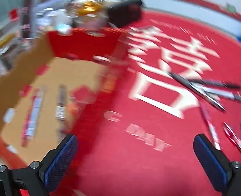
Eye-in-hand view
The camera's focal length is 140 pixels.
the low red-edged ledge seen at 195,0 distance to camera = 47.4 in
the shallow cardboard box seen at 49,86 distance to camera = 11.7 in
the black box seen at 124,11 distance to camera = 15.5 in
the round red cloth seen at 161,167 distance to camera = 6.8 in
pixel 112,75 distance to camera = 8.4 in
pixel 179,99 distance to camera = 9.3 in
